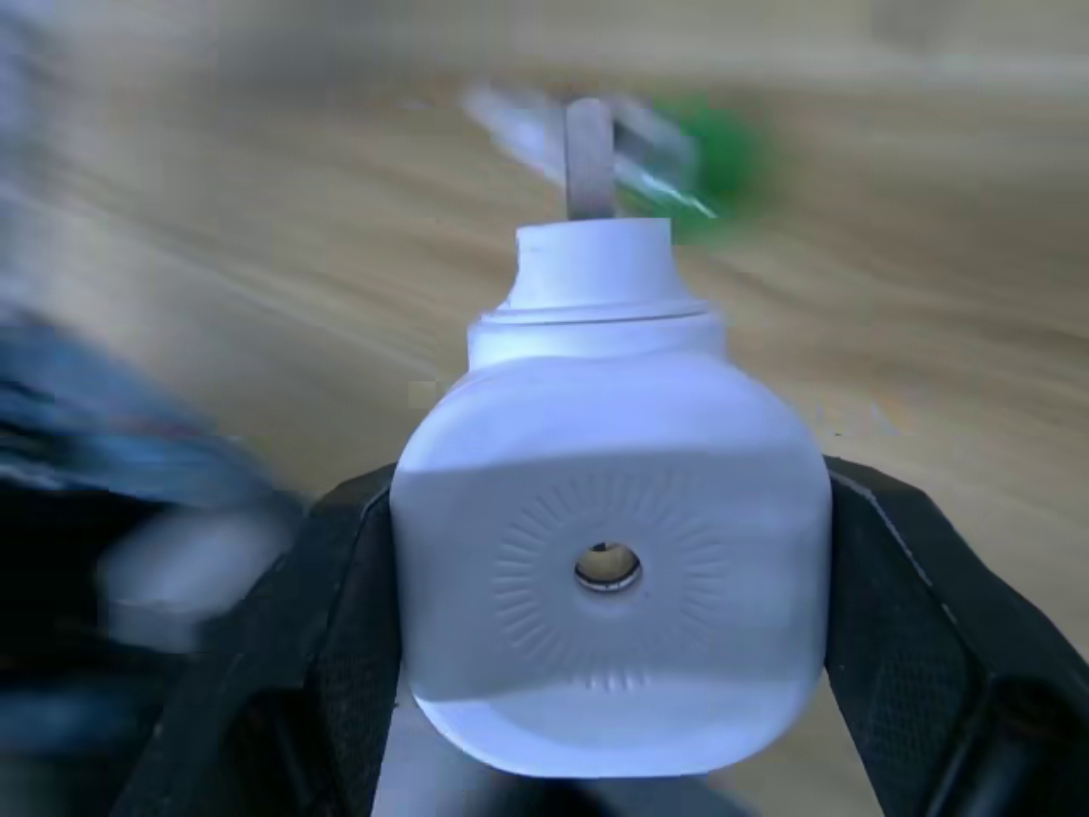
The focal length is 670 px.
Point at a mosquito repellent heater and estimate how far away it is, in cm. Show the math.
Position in the image: (611, 571)
Edge pixels: (610, 165), (610, 777)
Size in the image = 777 - 165 = 612 px
True size: about 8.6 cm
Distance from the camera = focal length * true size / size in the image = 670 * 8.6 / 612 = 9.4 cm
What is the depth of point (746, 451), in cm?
7.7
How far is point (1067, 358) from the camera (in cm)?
16.5
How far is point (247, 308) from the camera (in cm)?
37.2
